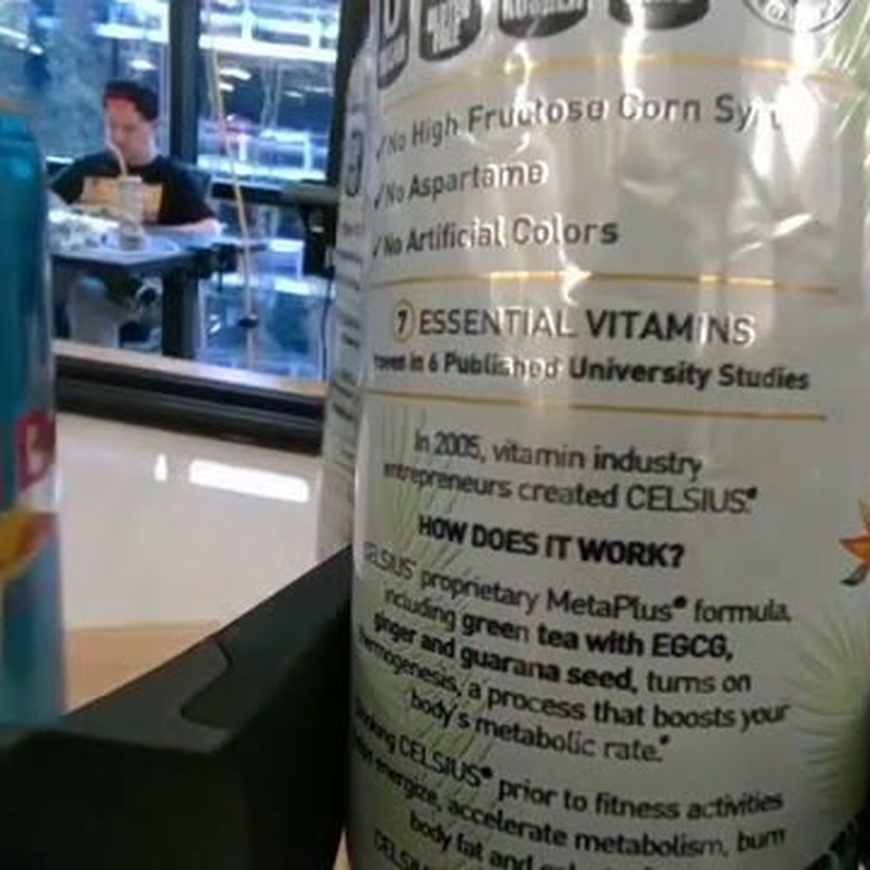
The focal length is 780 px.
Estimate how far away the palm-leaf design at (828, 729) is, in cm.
6.7
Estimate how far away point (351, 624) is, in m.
0.08
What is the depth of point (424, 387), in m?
0.07
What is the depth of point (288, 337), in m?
3.03
